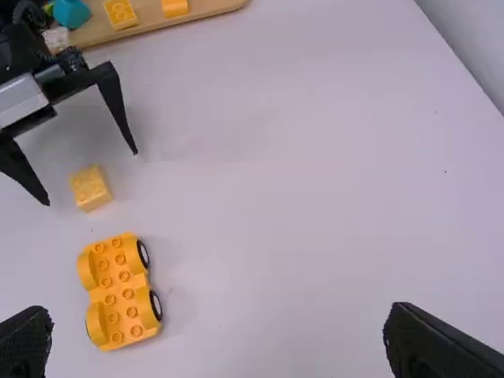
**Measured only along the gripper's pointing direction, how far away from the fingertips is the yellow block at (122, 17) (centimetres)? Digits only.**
42.0

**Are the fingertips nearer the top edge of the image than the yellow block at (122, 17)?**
no

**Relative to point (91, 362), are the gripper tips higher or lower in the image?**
higher

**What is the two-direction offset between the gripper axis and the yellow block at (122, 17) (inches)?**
left: 4.8, then up: 3.3

